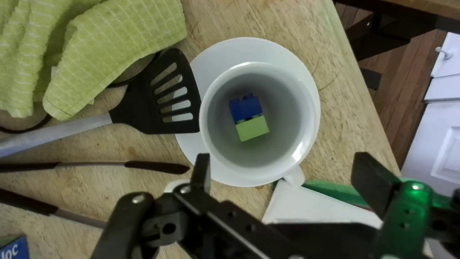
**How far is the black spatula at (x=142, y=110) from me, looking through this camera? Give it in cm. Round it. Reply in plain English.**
From the viewpoint of this photo, the black spatula at (x=142, y=110) is 30 cm away.

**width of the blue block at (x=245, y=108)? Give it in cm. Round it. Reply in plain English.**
The physical width of the blue block at (x=245, y=108) comes out to 2 cm.

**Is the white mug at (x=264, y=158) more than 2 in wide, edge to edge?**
yes

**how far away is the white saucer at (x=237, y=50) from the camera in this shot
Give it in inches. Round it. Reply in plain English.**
Relative to the camera, the white saucer at (x=237, y=50) sits at a depth of 12 in.

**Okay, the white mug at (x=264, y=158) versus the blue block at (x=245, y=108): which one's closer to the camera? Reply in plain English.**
Between the white mug at (x=264, y=158) and the blue block at (x=245, y=108), the one closer to the camera is the white mug.

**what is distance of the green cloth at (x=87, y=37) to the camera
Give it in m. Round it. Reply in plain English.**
The green cloth at (x=87, y=37) appears at a camera distance of 0.26 m.

